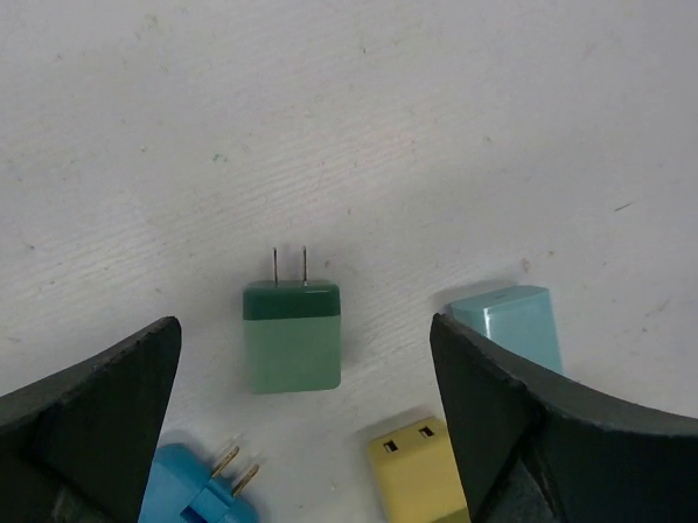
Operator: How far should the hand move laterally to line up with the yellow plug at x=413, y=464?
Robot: right: 4.3 cm
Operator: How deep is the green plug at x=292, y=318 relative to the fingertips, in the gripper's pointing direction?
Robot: 2.2 cm
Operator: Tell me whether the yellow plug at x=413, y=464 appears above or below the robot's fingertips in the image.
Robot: below
